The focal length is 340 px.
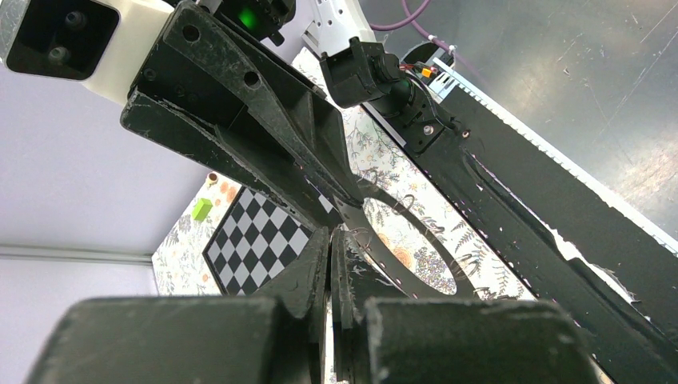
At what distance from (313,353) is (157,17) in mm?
182

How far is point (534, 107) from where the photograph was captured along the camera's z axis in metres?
0.42

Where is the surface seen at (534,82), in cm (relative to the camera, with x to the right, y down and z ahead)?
(24.2, -14.1, 42.5)

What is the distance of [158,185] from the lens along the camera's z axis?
82.6 centimetres

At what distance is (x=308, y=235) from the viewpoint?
0.58 m

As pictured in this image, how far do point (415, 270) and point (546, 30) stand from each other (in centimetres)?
35.2

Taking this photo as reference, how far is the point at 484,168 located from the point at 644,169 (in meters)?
0.16

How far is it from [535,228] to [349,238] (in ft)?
1.13

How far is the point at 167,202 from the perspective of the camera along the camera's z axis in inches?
34.44

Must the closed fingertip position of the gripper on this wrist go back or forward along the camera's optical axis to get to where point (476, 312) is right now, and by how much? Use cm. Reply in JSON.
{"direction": "back", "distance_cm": 11.7}

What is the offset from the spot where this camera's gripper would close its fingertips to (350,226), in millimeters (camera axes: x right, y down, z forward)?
(7, -2, 32)

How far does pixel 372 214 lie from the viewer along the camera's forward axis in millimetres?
534

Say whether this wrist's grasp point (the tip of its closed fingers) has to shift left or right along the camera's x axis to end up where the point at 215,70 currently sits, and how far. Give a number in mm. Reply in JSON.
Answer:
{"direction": "left", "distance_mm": 57}

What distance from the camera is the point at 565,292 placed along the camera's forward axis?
0.36 m

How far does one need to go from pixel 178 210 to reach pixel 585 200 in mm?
872

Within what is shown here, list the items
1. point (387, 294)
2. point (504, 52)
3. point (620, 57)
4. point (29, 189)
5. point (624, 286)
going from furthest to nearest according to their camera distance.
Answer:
point (29, 189), point (504, 52), point (620, 57), point (624, 286), point (387, 294)

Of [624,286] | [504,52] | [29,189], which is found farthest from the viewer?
[29,189]

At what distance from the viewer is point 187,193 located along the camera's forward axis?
88.0 cm

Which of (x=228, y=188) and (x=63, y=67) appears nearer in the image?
(x=63, y=67)

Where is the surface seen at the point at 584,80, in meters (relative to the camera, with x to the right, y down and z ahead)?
(0.281, -0.133, 0.392)

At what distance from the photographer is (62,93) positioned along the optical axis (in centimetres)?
59.7

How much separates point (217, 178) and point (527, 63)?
0.67m

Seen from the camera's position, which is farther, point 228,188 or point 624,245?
point 228,188

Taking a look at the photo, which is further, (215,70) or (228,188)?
(228,188)

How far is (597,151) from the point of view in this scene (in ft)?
1.22

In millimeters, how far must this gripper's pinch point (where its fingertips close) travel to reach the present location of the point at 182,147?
94

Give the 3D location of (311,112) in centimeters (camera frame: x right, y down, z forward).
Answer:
(-1.6, -4.6, 19.0)
